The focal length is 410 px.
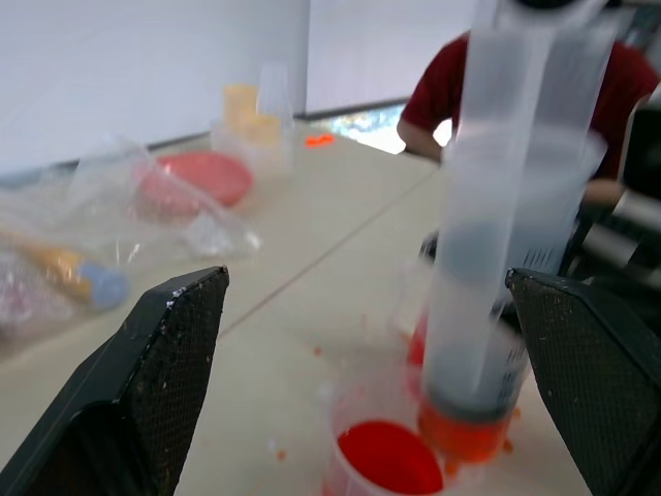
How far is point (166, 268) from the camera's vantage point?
39.9cm

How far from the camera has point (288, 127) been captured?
2.468 ft

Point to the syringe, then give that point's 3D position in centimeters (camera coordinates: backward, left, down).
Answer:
(507, 239), at (-12.0, -5.2, -0.3)

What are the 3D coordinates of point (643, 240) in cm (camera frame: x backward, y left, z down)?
(-14.4, -11.2, -0.4)

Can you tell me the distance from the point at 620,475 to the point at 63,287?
367 millimetres

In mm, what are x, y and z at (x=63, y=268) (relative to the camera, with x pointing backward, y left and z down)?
(-330, 220, 14)

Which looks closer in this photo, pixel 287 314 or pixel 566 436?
pixel 566 436

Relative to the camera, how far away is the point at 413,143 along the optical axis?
3.419ft

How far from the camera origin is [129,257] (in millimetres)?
377

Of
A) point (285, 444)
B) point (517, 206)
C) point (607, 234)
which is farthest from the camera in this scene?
point (285, 444)

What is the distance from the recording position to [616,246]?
5.80 inches

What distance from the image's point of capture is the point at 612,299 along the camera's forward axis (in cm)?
7.4

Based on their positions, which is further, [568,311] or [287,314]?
[287,314]

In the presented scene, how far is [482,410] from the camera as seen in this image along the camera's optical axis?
0.159 meters

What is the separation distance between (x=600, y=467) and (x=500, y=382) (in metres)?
0.080

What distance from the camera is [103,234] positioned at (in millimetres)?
390

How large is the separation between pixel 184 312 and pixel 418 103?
42.23 inches

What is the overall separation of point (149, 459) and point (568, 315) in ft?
0.254
